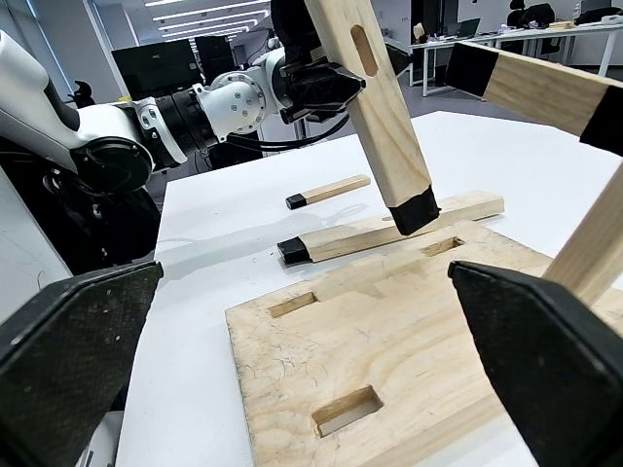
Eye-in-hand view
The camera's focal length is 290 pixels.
1. Of the point at (550, 337) and the point at (45, 98), which sits deeper in the scene? Use a full sentence.
Between the point at (45, 98) and the point at (550, 337), the one that lies farther from the camera is the point at (45, 98).
2. Tell me if the point at (459, 419) is nearer to the camera than 6 cm. Answer yes or no.
No.
3. Need depth of the point at (180, 221) from the camera. Use a full sentence.
From where the picture was taken, the point at (180, 221) is about 49.4 cm away.
4. How much greater is the camera distance to the point at (504, 205) than to the point at (96, 385)? Use a full sentence.
Depth-wise, the point at (504, 205) exceeds the point at (96, 385) by 27.1 cm.
5. What is the distance between the camera and the point at (472, 438)? Use a full sentence.
Along the camera's viewing axis, the point at (472, 438) is 14.5 cm out.
